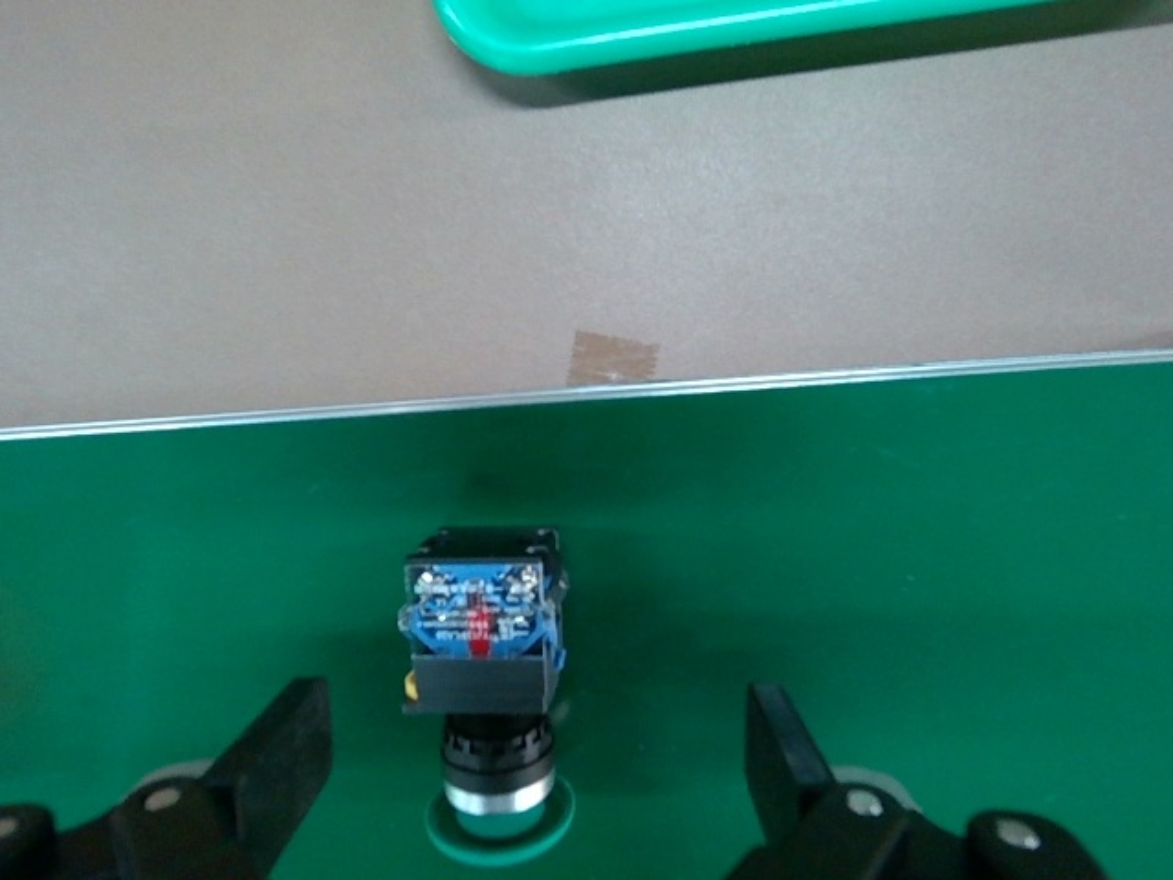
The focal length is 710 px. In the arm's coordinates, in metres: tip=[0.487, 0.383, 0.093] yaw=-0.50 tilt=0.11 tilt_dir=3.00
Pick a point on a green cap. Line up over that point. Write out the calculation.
Green cap: pixel (501, 842)
Going straight down, the gripper lands at: (544, 701)
Offset right in the image ≈ -0.013 m
Offset up in the image ≈ -0.043 m
Image right, in the arm's axes = (cos(yaw), sin(yaw)) = (cos(-0.50), sin(-0.50)) = (0.878, -0.479)
Image up, in the arm's axes = (-sin(yaw), cos(yaw)) = (0.479, 0.878)
Move = offset right × image right + offset up × image up = -0.013 × (0.878, -0.479) + (-0.043) × (0.479, 0.878) = (-0.032, -0.032) m
New position = tip + move = (0.487, 0.383) + (-0.032, -0.032) = (0.455, 0.351) m
Distance to move = √((-0.032)² + (-0.032)²) = 0.045 m
Lined up before moving (within 0.02 m)? 0.045 ≥ 0.02, so no
